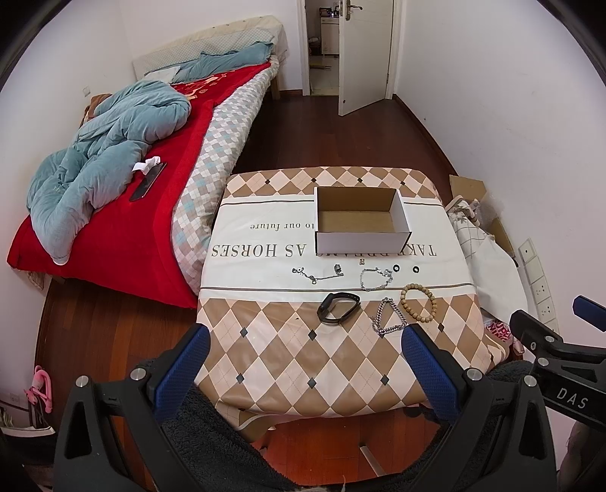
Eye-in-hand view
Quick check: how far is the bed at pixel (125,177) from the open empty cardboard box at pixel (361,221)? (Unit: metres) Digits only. 0.716
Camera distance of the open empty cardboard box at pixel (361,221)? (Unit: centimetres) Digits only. 50.4
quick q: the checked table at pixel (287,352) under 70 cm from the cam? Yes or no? yes
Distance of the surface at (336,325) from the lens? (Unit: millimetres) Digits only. 390
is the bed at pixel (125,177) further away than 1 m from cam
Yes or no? no
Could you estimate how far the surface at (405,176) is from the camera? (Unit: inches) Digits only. 23.0
